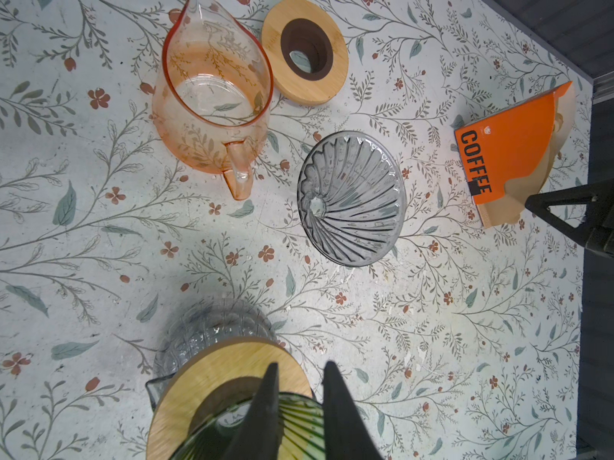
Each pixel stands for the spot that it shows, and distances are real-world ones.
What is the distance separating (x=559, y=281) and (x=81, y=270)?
725 millimetres

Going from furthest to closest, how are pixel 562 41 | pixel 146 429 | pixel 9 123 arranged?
pixel 562 41, pixel 146 429, pixel 9 123

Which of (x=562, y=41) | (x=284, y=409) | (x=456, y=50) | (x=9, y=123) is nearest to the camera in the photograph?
(x=284, y=409)

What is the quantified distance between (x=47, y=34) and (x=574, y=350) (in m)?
0.873

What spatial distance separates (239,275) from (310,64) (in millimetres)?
237

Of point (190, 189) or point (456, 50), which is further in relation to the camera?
point (456, 50)

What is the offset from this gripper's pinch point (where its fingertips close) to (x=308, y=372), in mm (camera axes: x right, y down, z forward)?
(4, 100, 199)

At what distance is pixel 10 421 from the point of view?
0.635ft

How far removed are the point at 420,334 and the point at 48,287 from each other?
407 millimetres

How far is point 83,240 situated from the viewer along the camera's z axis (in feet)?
0.703

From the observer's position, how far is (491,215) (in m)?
0.392

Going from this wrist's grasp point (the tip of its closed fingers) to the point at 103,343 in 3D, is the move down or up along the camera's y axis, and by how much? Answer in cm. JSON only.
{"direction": "down", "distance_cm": 4.1}

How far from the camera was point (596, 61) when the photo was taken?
0.563 meters

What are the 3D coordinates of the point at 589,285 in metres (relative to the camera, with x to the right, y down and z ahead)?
(0.582, 0.107, 0.548)

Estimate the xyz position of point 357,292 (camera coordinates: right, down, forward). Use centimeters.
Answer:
(6.1, 7.2, 32.1)

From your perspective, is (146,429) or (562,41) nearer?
(146,429)

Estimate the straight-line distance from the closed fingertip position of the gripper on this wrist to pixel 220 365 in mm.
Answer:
82

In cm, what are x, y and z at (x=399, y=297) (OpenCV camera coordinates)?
(12.2, 8.4, 34.7)

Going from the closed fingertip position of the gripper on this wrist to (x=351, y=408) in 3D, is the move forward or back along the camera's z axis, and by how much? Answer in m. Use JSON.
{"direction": "back", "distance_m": 0.022}

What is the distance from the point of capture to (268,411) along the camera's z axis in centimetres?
7.0

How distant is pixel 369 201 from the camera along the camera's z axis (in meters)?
0.266

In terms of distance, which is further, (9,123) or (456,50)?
(456,50)

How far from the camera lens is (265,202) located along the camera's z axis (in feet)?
0.914

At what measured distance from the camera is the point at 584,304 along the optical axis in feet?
1.805

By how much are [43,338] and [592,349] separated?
0.880m

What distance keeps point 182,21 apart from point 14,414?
0.301 m

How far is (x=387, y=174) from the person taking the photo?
24.8 cm
